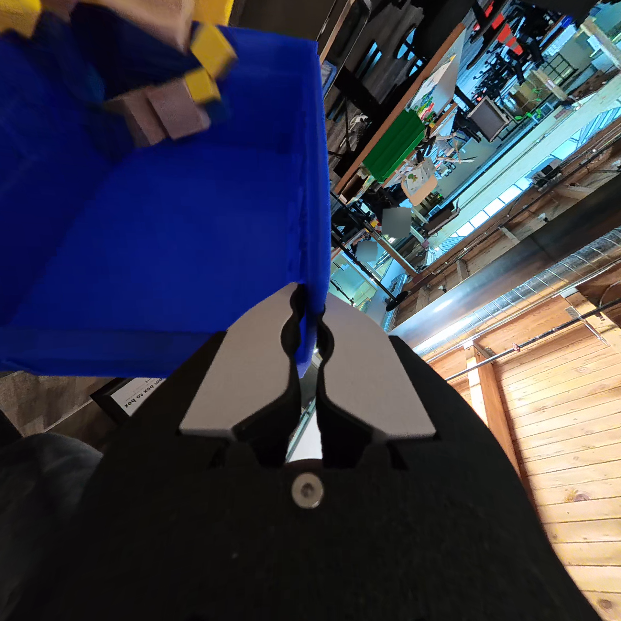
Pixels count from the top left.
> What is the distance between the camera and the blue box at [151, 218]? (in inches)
about 9.3 in
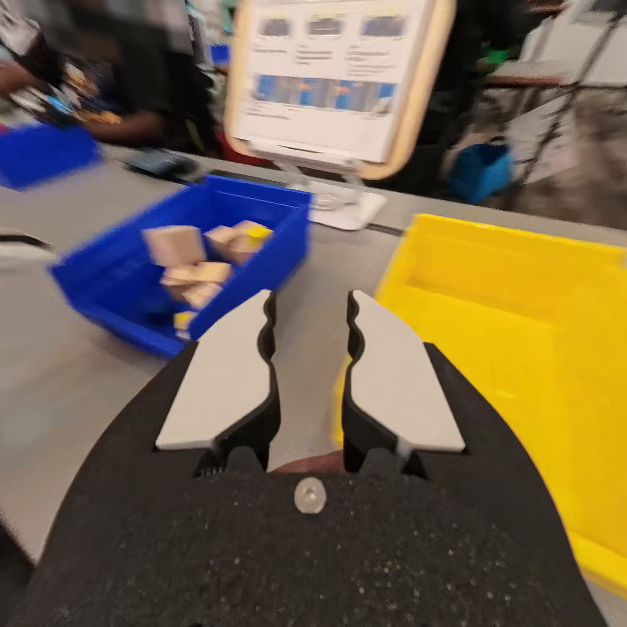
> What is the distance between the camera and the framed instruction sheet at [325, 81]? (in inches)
about 15.9 in
